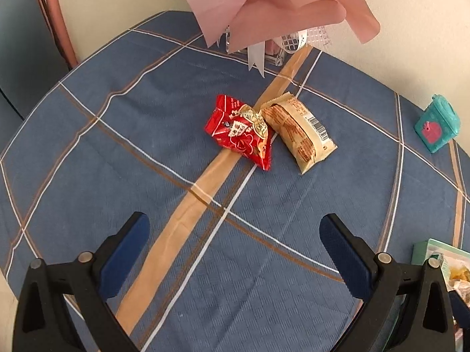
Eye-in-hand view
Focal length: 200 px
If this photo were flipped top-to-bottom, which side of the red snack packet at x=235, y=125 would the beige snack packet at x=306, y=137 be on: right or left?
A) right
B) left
A
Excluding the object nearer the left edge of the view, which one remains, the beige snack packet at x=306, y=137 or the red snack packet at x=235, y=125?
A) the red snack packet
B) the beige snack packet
B
